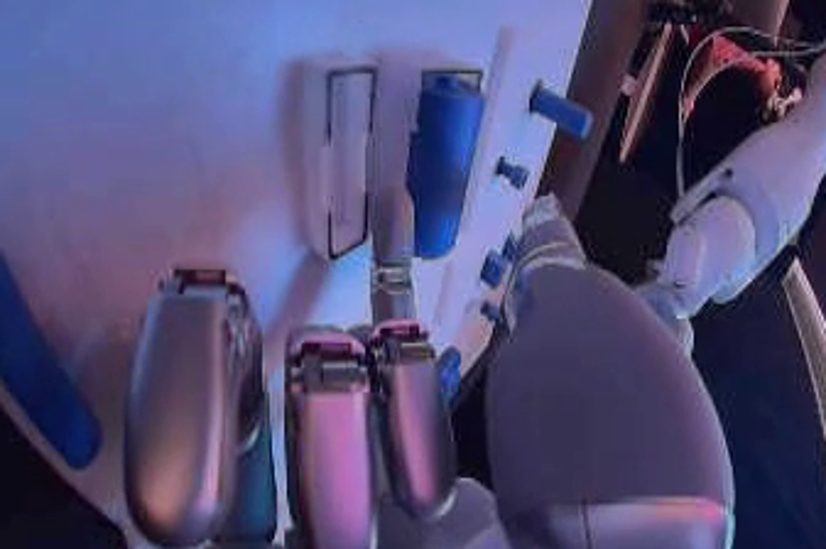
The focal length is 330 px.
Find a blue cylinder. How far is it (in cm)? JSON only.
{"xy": [449, 111], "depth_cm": 10.8}
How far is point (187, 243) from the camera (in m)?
0.076
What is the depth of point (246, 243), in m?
0.094
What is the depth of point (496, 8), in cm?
14.5
